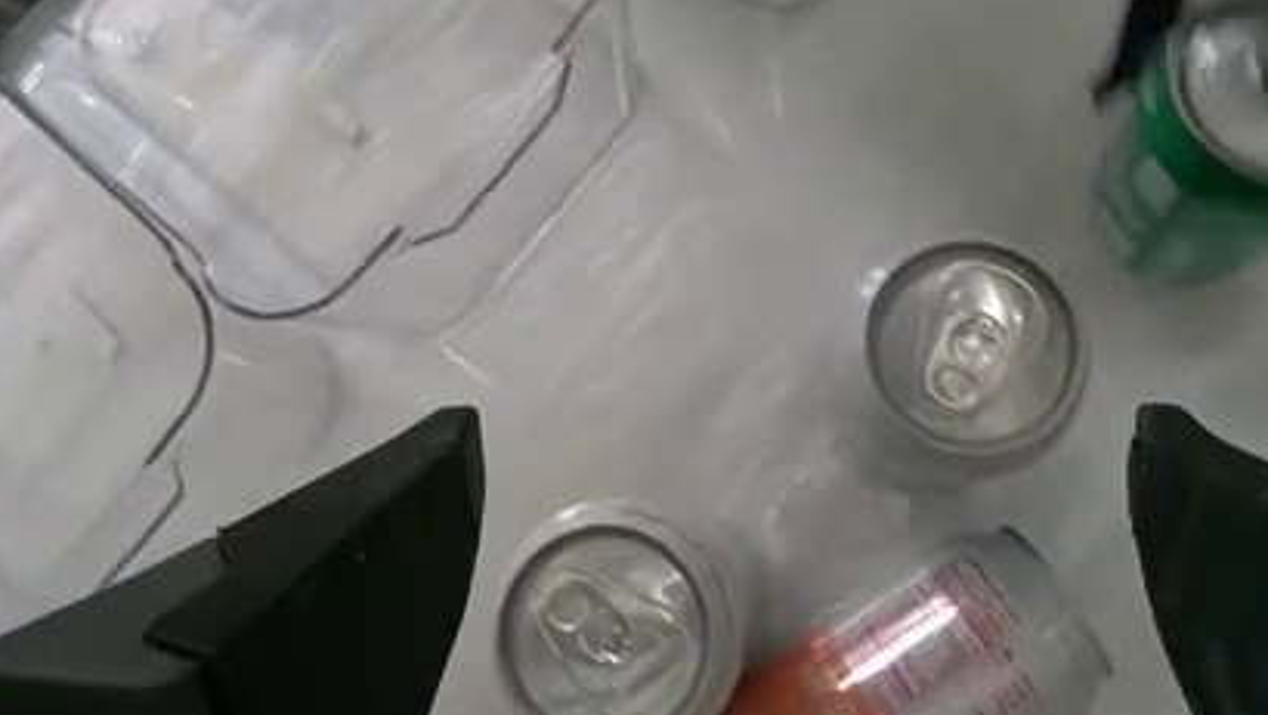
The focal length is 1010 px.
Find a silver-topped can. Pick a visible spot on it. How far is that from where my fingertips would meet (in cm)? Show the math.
Where the fingertips would meet: at (810, 462), depth ≈ 11.0 cm
Silver-topped can: at (626, 605), depth ≈ 24.8 cm
Forward = object depth - fingertip depth = 24.8 - 11.0 = 13.8 cm
Right of the fingertips ≈ -3.3 cm
Down from the fingertips ≈ 6.0 cm
Distance = sqrt(forward^2 + right^2 + down^2) = sqrt(13.8^2 + (-3.3)^2 + 6.0^2) = 15.4 cm
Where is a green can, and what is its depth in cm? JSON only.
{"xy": [1257, 112], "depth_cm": 25.8}
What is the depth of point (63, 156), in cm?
42.5
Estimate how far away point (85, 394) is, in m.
0.402
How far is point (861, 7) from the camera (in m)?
0.408
